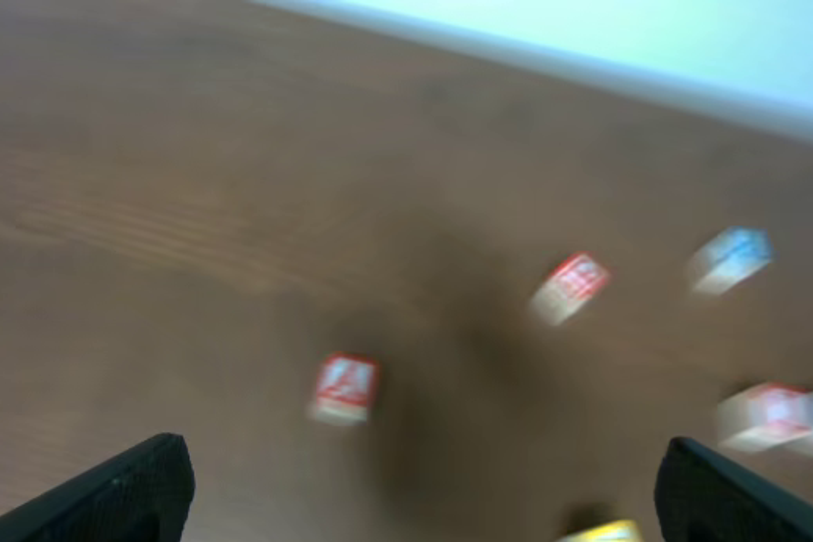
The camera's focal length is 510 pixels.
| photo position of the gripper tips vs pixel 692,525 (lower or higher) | higher |
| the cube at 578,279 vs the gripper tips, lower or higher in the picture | higher |
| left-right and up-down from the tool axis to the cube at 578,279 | 11 cm right, 9 cm down |
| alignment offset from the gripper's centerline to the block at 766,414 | 23 cm right, 15 cm down |
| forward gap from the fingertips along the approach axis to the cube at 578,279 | 26 cm |
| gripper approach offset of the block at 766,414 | 19 cm |
